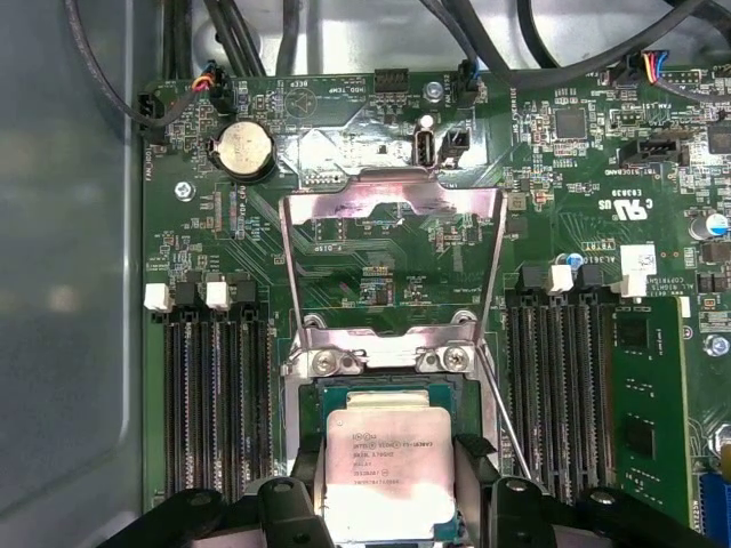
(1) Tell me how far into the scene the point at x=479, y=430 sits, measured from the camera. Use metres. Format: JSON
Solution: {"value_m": 0.16}
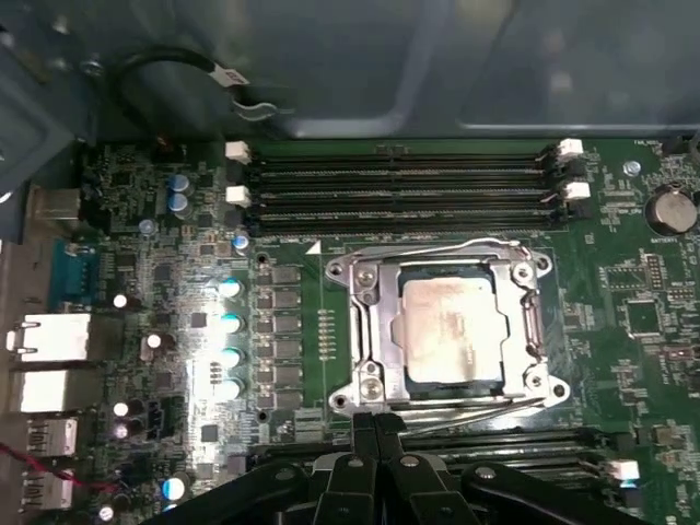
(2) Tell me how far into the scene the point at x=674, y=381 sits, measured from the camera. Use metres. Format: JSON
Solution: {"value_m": 0.19}
